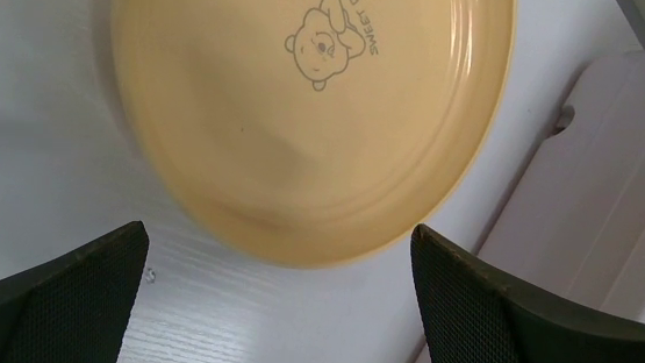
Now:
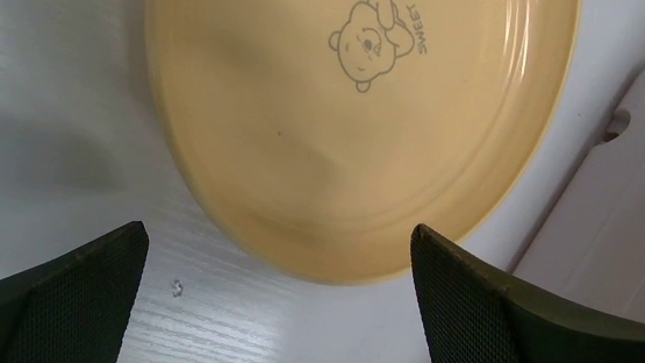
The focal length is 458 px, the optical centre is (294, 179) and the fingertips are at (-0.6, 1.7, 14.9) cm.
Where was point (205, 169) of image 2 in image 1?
[173, 164]
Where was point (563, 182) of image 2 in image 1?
[518, 172]
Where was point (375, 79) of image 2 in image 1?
[330, 79]
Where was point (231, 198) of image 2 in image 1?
[200, 190]
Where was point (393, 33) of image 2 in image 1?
[345, 36]
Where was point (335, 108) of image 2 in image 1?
[293, 106]
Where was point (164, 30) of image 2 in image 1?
[130, 34]
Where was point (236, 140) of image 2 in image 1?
[202, 136]
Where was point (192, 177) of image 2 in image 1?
[160, 170]
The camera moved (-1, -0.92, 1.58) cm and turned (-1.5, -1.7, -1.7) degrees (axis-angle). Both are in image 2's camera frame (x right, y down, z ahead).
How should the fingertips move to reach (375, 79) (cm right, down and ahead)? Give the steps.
In image 1: (330, 79)
Lens distortion: small
Without the rotation = (330, 79) rotated by (1.5, 1.7, 1.7) degrees = (347, 67)
Disparity in x = 347 - 375 = -28 px
Pixels from centre = 347 - 294 = 53 px
Depth = (focal length · move right - pixels from centre · move ahead) / disparity = (458 · (-1) - 53 · 1.58) / (-28) = (-458 - 83.74) / (-28) = -541.74 / (-28) = 19.3 cm
Right of the camera = (x - centre x) · depth / focal length = (375 - 294) · 19.3 / 458 = 3.4 cm
Down from the camera = (y - centre y) · depth / focal length = (79 - 179) · 19.3 / 458 = -4.2 cm
Offset = (right, down, depth) - fingertips = (3.4, -4.2, 19.3) - (-0.6, 1.7, 14.9) = (4.0, -5.9, 4.4) cm
Between the fingers? no
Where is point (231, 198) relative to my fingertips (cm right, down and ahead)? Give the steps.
In image 1: (200, 190)
Lens distortion: small
Without the rotation = (200, 190) rotated by (1.5, 1.7, 1.7) degrees = (214, 175)
Disparity in y = 175 - 198 = -23 px
Pixels from centre = 175 - 179 = -4 px
Depth = (focal length · move down - pixels from centre · move ahead) / disparity = (458 · (-0.92) - (-4) · 1.58) / (-23) = (-421.36 - (-6.32)) / (-23) = -415.04 / (-23) = 18.0 cm
Right of the camera = (x - centre x) · depth / focal length = (231 - 294) · 18.0 / 458 = -2.5 cm
Down from the camera = (y - centre y) · depth / focal length = (198 - 179) · 18.0 / 458 = 0.7 cm
Offset = (right, down, depth) - fingertips = (-2.5, 0.7, 18.0) - (-0.6, 1.7, 14.9) = (-1.9, -1.0, 3.1) cm
Between the fingers? no
